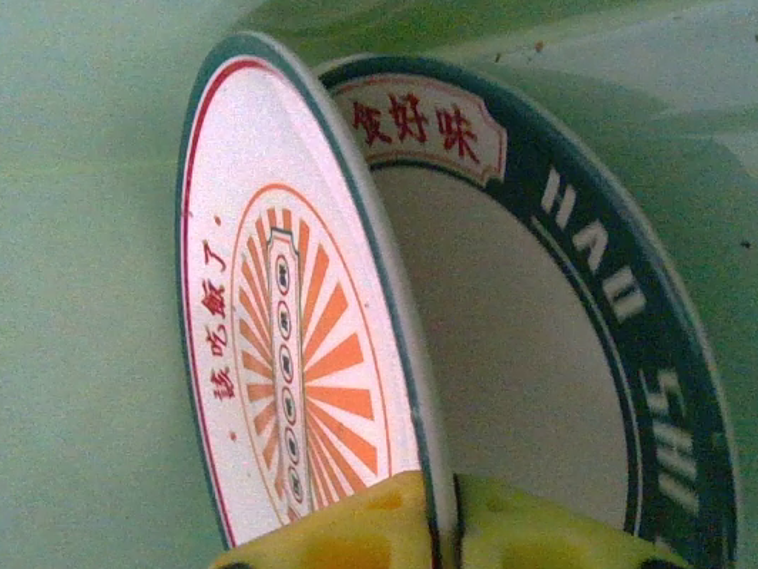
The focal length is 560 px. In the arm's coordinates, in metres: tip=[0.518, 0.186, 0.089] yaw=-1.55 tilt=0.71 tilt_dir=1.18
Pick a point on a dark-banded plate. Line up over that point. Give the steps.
Dark-banded plate: pixel (616, 318)
Spot straight below the gripper: (580, 405)
Gap right in the image ≈ 0.009 m
Gap up in the image ≈ 0.024 m
Image right, in the arm's axes = (cos(yaw), sin(yaw)) = (cos(-1.55), sin(-1.55)) = (0.021, -1.000)
Image up, in the arm's axes = (-sin(yaw), cos(yaw)) = (1.000, 0.021)
Move = gap right × image right + gap up × image up = 0.009 × (0.021, -1.000) + 0.024 × (1.000, 0.021) = (0.024, -0.008) m
Goal = tip + move = (0.518, 0.186) + (0.024, -0.008) = (0.542, 0.178) m
Distance to move = √(0.024² + (-0.008)²) = 0.025 m
Lined up to begin with (within 0.02 m)? 0.025 ≥ 0.02, so no
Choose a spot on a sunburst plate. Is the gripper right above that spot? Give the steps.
Sunburst plate: pixel (294, 350)
Spot straight below the gripper: (580, 405)
Gap right in the image ≈ -0.079 m
Gap up in the image ≈ 0.006 m
Image right, in the arm's axes = (cos(yaw), sin(yaw)) = (cos(-1.55), sin(-1.55)) = (0.021, -1.000)
Image up, in the arm's axes = (-sin(yaw), cos(yaw)) = (1.000, 0.021)
Move = gap right × image right + gap up × image up = -0.079 × (0.021, -1.000) + 0.006 × (1.000, 0.021) = (0.004, 0.079) m
Goal = tip + move = (0.518, 0.186) + (0.004, 0.079) = (0.522, 0.265) m
Distance to move = √(0.004² + 0.079²) = 0.079 m
Lined up (within 0.02 m)? 0.079 ≥ 0.02, so no
